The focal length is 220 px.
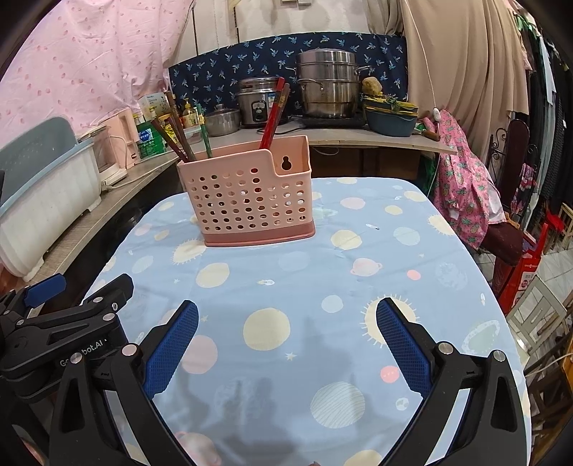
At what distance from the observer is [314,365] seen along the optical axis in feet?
0.630

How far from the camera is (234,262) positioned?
319 millimetres

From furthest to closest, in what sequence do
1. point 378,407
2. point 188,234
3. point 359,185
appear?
1. point 359,185
2. point 188,234
3. point 378,407

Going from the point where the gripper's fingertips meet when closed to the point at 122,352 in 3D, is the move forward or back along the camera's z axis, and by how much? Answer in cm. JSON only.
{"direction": "back", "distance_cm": 7.2}

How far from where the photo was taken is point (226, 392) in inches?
6.85

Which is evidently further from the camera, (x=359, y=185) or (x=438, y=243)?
(x=359, y=185)

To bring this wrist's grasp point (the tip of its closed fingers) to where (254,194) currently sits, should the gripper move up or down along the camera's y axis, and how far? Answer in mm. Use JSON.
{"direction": "up", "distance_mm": 100}

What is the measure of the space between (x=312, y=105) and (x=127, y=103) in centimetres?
93.8

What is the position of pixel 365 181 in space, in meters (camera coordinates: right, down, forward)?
(0.183, -0.141, 0.488)

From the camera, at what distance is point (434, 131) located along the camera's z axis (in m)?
0.845

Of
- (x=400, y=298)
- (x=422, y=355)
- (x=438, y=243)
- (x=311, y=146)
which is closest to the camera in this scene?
(x=422, y=355)

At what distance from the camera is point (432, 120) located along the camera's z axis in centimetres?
90.5

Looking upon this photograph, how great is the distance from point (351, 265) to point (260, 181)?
165mm

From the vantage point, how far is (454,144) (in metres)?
0.729

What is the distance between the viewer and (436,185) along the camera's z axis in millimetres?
818

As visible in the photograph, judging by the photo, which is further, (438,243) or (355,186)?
(355,186)

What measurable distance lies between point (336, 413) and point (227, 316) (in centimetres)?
16.3

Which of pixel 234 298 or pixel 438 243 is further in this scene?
pixel 438 243

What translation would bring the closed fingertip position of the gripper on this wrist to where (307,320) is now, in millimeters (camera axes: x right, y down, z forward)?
(21, 51, 105)

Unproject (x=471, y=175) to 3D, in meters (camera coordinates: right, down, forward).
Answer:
(0.806, -0.289, 0.695)

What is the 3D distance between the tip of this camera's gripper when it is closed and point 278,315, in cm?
12.4

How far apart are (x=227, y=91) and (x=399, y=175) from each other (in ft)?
3.522

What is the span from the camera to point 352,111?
84.1 cm

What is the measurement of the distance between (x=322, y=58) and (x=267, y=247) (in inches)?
32.78

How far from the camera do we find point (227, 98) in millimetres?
1118

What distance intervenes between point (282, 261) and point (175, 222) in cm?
27.0

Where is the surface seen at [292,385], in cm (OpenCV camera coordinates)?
(0.5, 13.6, 17.7)
